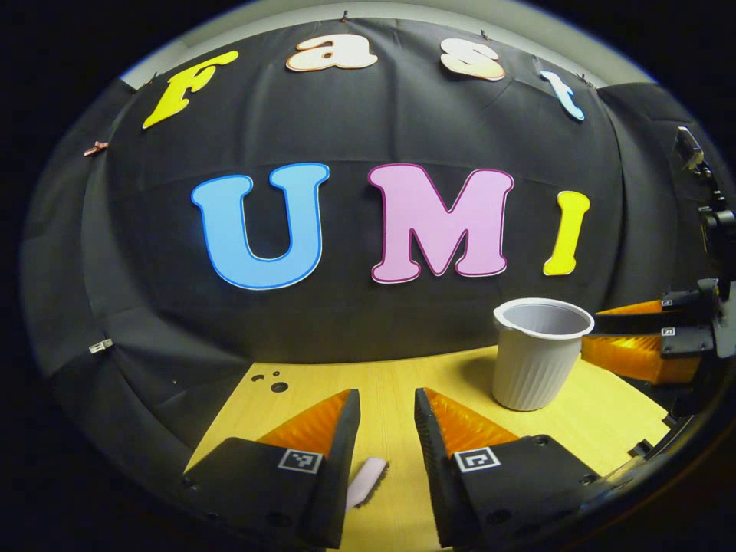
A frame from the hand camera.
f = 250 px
Question: Can you see whether the desktop at (427, 376) or pixel (312, 121) is farther from the camera?
Answer: the desktop at (427, 376)

Question: I'd like to know which is nearer the camera: pixel (224, 282) or pixel (274, 176).
Answer: pixel (274, 176)

Question: How far would I have to move to get from pixel (327, 294) to the desktop at (427, 376) in a straight line? Round it.
Answer: ~35 cm

Question: Which is the more distant of pixel (203, 188) and pixel (506, 442)?
Answer: pixel (203, 188)

Question: From where this photo was taken, how far away is pixel (327, 294)? Round it.
Answer: ~53 cm

Question: Give me the depth of pixel (271, 121). Round it.
Answer: ~38 cm

